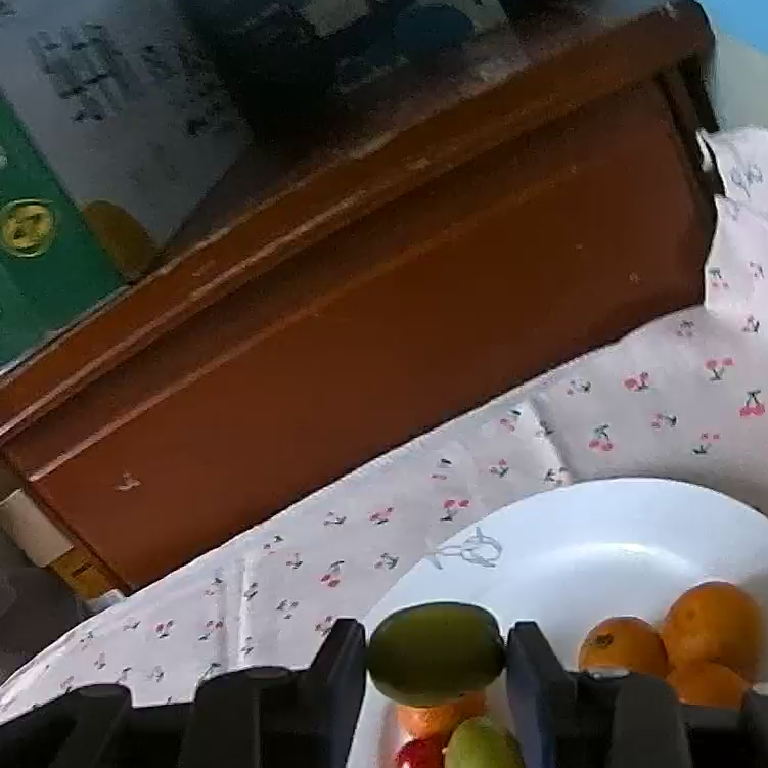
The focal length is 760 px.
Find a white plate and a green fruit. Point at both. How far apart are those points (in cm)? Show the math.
White plate: pixel (563, 558), depth ~ 31.8 cm
Green fruit: pixel (433, 650), depth ~ 13.5 cm
Gap across the image ~ 5.6 cm
Depth gap = 31.8 - 13.5 = 18.3 cm
Distance = sqrt(gap across the image**2 + depth gap**2) = sqrt(5.6**2 + 18.3**2) = 19.1 cm
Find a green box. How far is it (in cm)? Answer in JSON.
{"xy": [30, 125], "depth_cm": 31.0}
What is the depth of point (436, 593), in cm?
33.3
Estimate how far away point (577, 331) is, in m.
0.417
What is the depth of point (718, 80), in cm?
33.2
